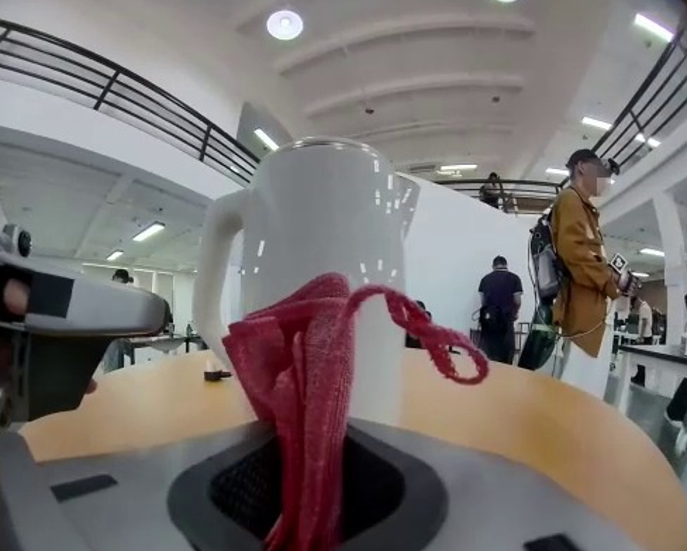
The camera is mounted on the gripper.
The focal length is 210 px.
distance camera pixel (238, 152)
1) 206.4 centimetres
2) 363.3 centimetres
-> 2
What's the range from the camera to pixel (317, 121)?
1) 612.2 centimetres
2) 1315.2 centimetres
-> 1
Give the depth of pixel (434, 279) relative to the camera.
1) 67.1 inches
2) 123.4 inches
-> 2
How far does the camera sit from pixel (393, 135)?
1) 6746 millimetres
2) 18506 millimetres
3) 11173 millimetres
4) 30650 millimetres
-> 1
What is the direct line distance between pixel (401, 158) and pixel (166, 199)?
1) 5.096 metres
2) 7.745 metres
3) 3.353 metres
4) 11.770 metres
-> 2
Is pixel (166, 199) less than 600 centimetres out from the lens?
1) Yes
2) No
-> 1
